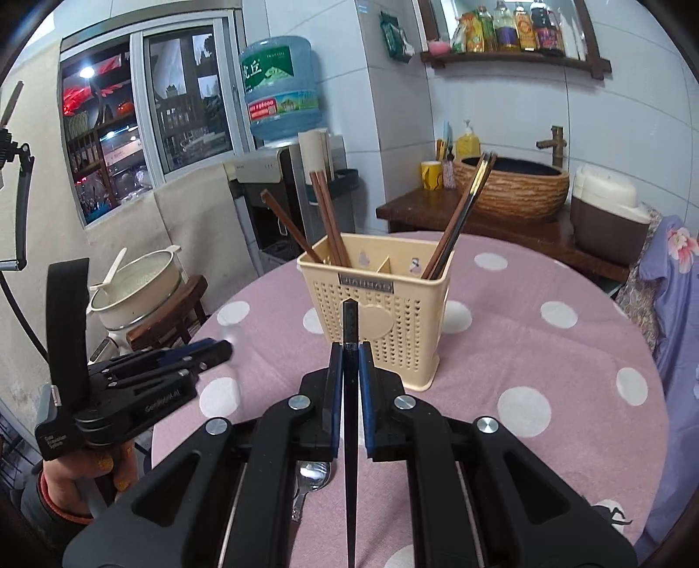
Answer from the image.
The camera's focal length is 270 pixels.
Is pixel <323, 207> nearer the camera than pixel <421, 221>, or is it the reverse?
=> pixel <323, 207>
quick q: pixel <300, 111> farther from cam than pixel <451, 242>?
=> yes
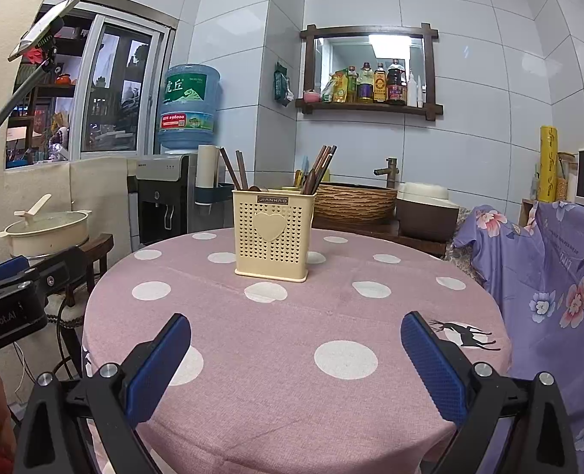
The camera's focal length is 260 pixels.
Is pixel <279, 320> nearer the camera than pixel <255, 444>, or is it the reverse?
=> pixel <255, 444>
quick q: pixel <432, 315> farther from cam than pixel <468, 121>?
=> no
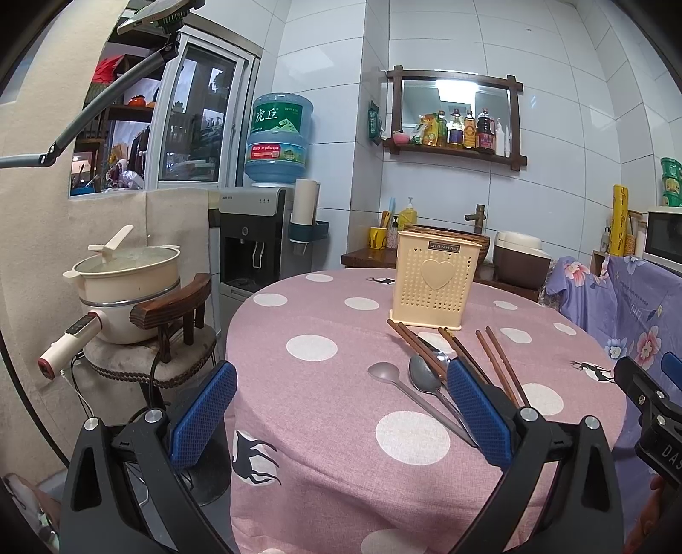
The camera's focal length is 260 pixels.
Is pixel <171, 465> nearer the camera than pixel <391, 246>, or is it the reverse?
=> pixel <171, 465>
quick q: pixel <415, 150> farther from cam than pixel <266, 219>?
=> yes
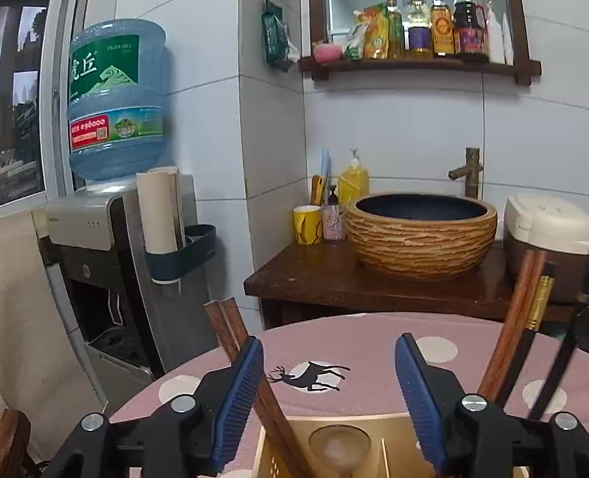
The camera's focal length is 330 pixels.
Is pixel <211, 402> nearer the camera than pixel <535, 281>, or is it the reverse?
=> pixel <211, 402>
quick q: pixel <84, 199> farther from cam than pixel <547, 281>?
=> yes
